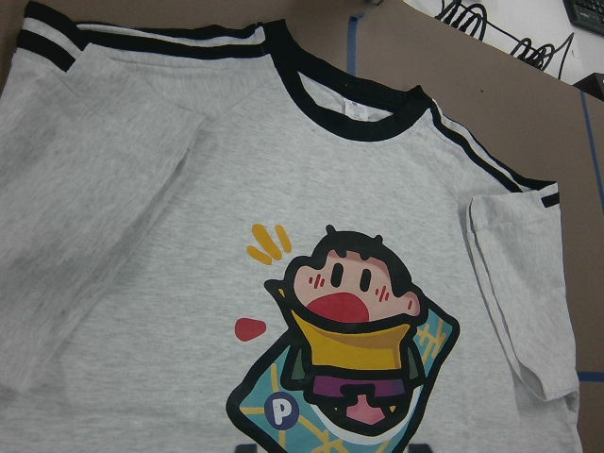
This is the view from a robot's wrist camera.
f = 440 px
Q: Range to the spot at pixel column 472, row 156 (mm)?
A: 476 millimeters.
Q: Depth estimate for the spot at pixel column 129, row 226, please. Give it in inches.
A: Looks like 11.5 inches.
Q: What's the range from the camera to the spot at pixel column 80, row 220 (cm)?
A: Its depth is about 27.9 centimeters.
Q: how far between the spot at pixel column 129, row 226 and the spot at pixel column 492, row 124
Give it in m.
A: The distance is about 0.426 meters.
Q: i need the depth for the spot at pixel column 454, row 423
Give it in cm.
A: Close to 37.0 centimeters.
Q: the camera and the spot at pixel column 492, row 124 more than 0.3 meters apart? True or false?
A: true
